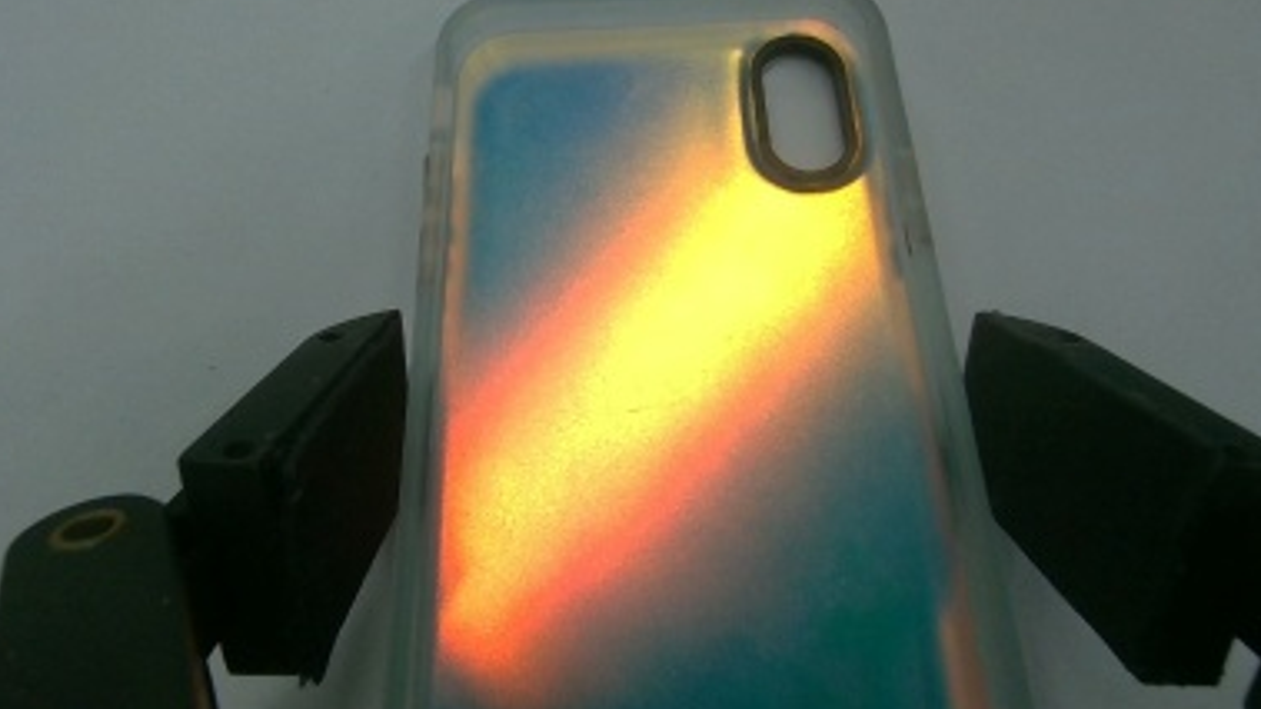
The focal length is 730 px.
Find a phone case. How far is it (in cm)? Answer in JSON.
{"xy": [700, 570], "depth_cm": 8.3}
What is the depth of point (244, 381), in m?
0.11
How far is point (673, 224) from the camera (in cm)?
9.9
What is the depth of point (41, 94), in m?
0.13
